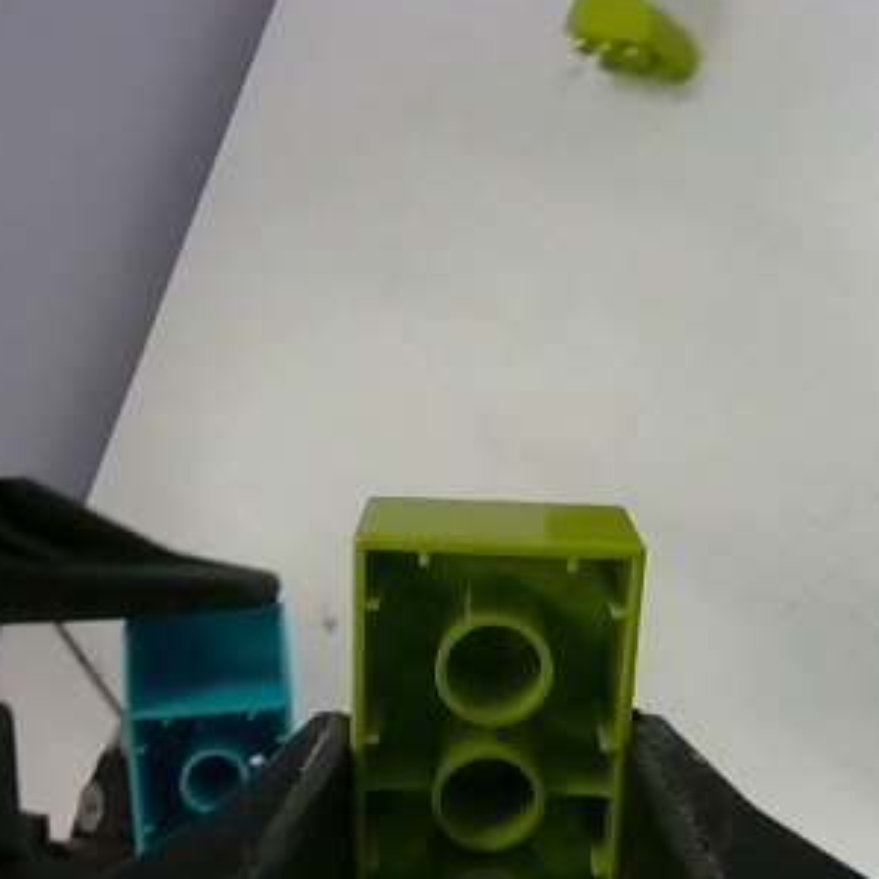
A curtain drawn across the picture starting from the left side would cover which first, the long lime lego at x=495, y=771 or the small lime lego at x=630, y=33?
the long lime lego
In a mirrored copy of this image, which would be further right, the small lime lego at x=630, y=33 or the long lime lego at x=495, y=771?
the long lime lego
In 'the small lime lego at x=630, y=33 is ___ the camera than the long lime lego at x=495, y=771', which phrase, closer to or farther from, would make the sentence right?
farther from
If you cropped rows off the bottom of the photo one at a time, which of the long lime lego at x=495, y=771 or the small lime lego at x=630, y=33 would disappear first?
the long lime lego
